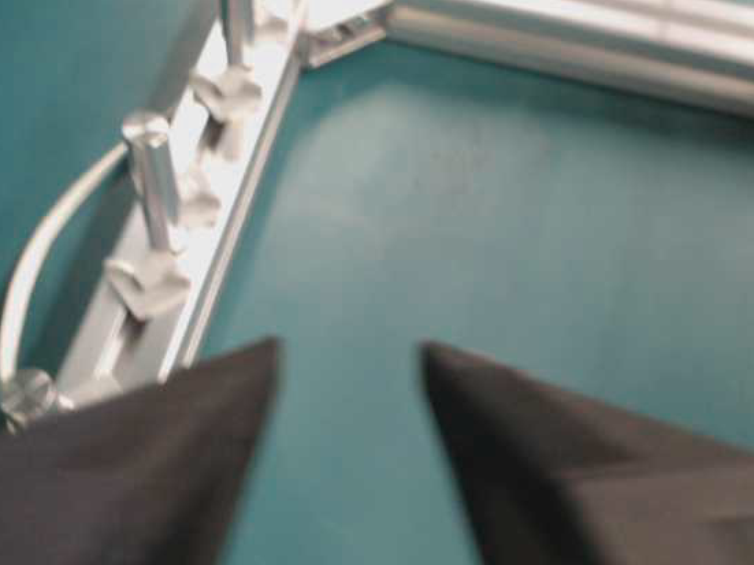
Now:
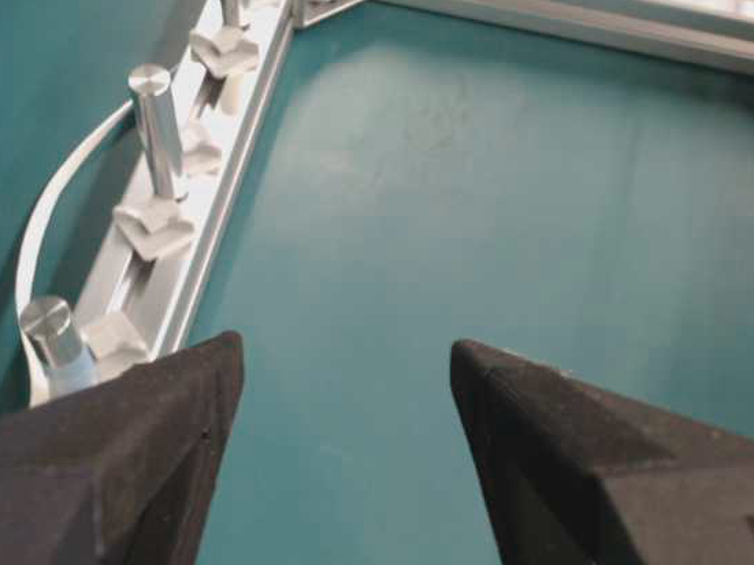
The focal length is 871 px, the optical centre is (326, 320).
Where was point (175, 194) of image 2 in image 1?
[172, 247]
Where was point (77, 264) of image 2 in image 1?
[66, 318]
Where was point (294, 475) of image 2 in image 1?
[297, 552]
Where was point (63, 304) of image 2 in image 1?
[44, 376]
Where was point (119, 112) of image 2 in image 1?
[114, 157]
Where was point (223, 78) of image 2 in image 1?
[226, 122]
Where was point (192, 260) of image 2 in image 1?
[189, 317]
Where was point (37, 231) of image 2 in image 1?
[24, 283]
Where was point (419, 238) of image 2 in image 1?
[431, 293]
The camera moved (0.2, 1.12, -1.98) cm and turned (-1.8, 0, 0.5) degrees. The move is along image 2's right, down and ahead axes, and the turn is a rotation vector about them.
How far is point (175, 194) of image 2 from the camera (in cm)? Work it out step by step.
Same point in image 1: (172, 247)
Lens distortion: small
Without the rotation = (172, 247) rotated by (1.8, 0, -0.5) degrees = (171, 221)
Disparity in y = 221 - 194 = 27 px
Pixels from centre = 221 - 320 = -99 px
Depth = (focal length * move down - pixels from centre * move ahead) / disparity = (871 * 1.12 - (-99) * (-1.98)) / 27 = (975.52 - 196.02) / 27 = 779.5 / 27 = 28.9 cm
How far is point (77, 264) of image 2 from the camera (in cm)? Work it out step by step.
Same point in image 1: (66, 318)
Lens distortion: small
Without the rotation = (66, 318) rotated by (1.8, 0, -0.5) degrees = (66, 293)
Disparity in y = 293 - 264 = 29 px
Pixels from centre = 293 - 320 = -27 px
Depth = (focal length * move down - pixels from centre * move ahead) / disparity = (871 * 1.12 - (-27) * (-1.98)) / 29 = (975.52 - 53.46) / 29 = 922.06 / 29 = 31.8 cm
